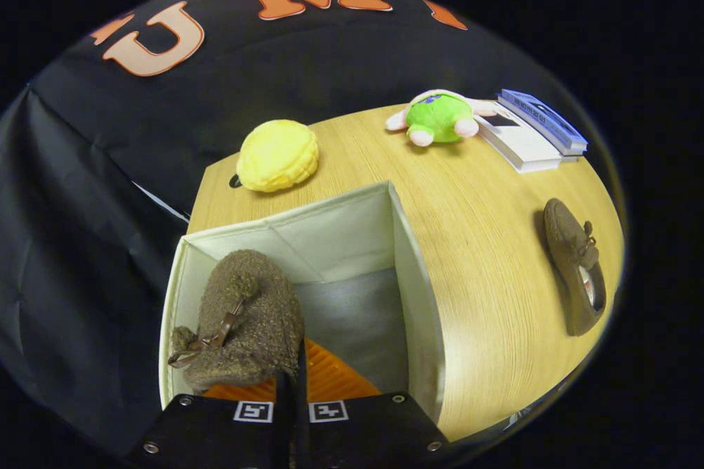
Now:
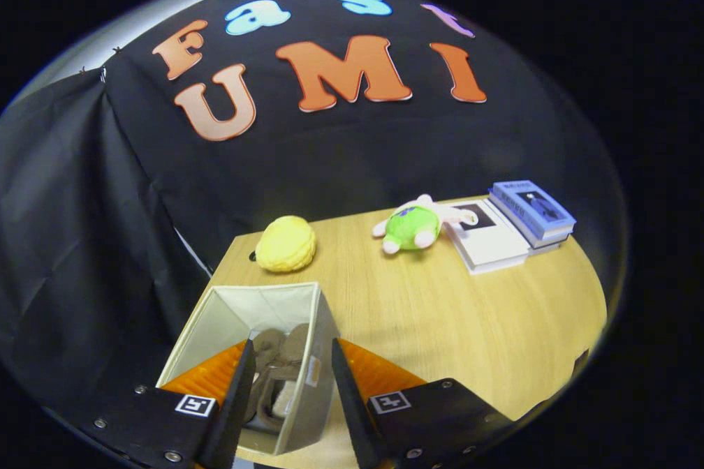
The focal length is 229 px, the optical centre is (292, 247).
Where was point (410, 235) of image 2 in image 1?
[446, 123]
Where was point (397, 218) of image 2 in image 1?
[423, 106]
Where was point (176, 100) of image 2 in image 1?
[105, 56]
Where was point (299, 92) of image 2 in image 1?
[257, 4]
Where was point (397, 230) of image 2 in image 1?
[427, 119]
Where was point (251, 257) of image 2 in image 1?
[233, 182]
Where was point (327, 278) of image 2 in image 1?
[347, 184]
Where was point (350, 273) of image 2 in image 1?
[378, 176]
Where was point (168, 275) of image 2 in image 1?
[142, 238]
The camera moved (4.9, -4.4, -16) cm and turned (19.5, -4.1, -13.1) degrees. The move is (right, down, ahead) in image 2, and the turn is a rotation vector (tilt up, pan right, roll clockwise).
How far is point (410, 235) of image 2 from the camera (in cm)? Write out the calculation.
Same point in image 1: (446, 123)
Lens distortion: too large to triangulate
Depth: about 44.4 cm
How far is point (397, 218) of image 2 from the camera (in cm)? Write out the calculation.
Same point in image 1: (423, 106)
Lens distortion: too large to triangulate
Depth: about 47.8 cm
